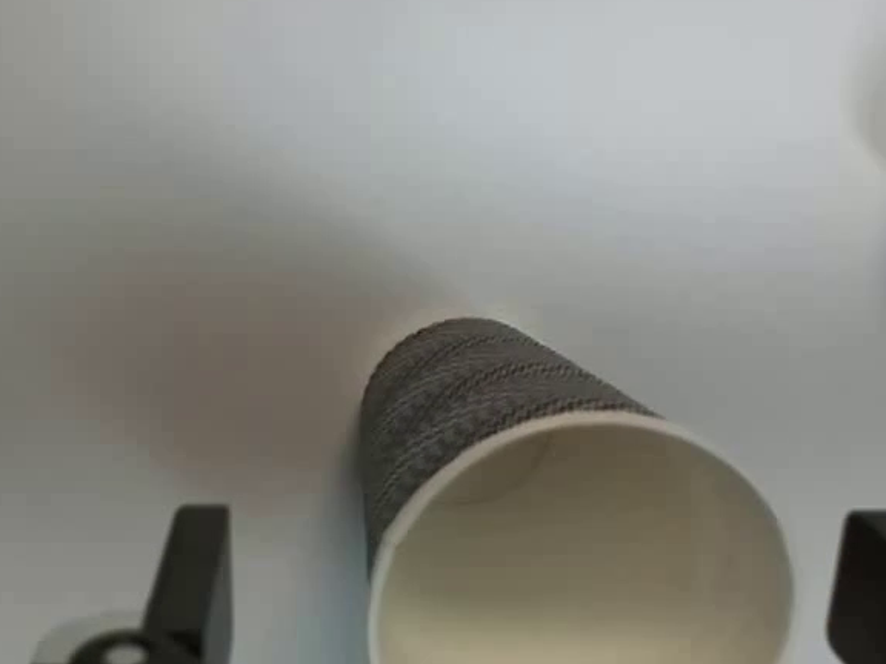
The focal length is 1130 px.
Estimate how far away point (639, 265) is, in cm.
34.5
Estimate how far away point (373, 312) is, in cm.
34.2
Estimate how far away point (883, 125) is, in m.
0.338
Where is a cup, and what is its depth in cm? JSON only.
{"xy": [577, 547], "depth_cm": 31.1}
